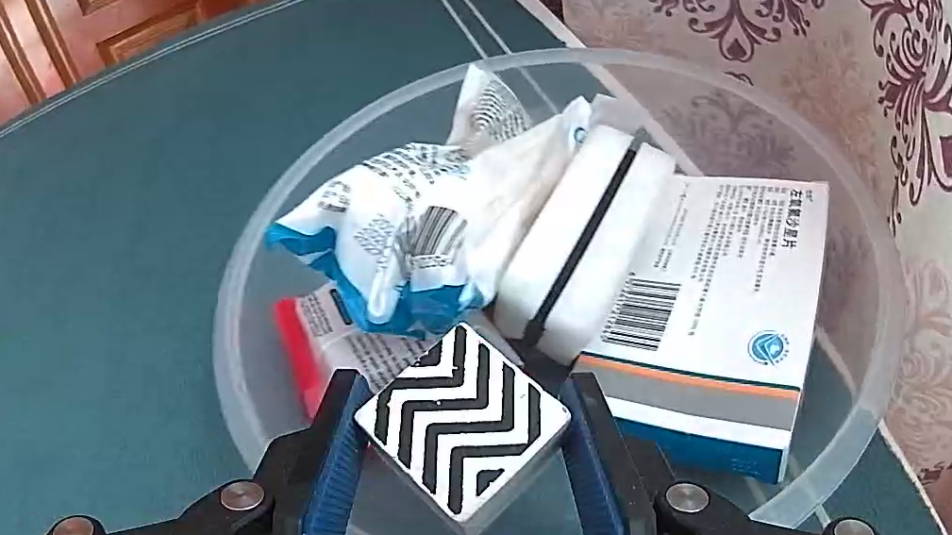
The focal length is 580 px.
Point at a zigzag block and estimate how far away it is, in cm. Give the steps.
Position in the image: (464, 428)
Edge pixels: (408, 476), (520, 364)
Span in pixels = √((520 − 408)² + (476 − 364)²) = 158 px
Real span ≈ 2.9 cm
Depth = focal length × real span ÷ span in pixels = 580 × 2.9 ÷ 158 = 10.6 cm
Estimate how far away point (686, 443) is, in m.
0.13
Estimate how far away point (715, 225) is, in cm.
17.3
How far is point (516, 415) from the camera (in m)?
0.10
